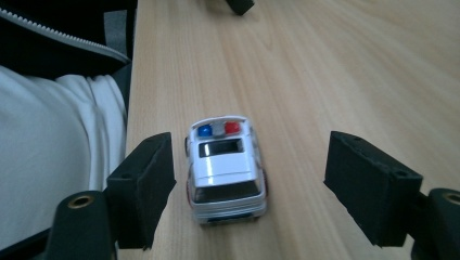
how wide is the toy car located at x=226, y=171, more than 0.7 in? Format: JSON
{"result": true}
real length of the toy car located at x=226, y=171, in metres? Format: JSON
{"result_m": 0.052}
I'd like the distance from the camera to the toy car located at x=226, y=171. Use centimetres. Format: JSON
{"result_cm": 11.2}
